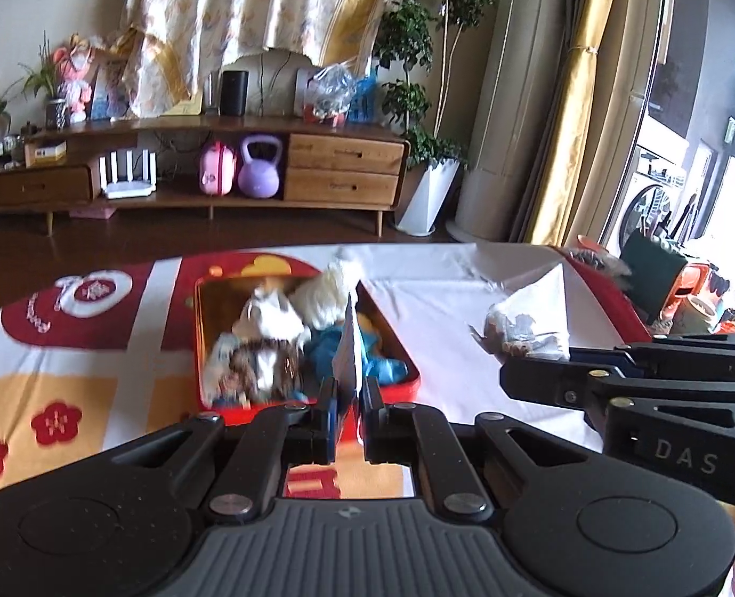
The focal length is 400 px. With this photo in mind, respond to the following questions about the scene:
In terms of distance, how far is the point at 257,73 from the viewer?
1.591 m

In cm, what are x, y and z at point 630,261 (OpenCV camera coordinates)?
(49.9, -6.6, 63.3)

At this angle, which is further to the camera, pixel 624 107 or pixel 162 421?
pixel 624 107

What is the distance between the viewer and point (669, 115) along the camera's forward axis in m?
1.482

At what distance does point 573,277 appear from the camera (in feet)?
1.939

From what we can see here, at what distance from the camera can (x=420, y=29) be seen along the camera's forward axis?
1.420 m

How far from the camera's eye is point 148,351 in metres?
0.371

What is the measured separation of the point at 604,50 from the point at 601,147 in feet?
1.565

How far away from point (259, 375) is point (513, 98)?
177.7cm

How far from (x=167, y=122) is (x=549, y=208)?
1.716m

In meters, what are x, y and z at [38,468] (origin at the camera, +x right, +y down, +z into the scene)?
(-0.270, 0.145, 0.223)

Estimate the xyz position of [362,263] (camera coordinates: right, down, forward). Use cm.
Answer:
(-0.8, -5.4, 61.0)

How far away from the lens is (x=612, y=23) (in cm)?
122.2

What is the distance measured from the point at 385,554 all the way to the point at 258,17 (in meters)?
1.839

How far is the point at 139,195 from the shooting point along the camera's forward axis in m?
1.502

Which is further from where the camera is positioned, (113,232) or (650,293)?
(113,232)

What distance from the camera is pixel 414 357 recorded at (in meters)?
0.446

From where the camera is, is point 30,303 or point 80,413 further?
point 30,303

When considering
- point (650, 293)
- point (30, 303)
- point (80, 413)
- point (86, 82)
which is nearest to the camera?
point (80, 413)

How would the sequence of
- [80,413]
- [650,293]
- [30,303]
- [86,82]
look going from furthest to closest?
[86,82], [650,293], [30,303], [80,413]

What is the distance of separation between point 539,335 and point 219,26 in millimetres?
1759

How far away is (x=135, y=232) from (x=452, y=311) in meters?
1.534

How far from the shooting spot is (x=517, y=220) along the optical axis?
183.8 centimetres
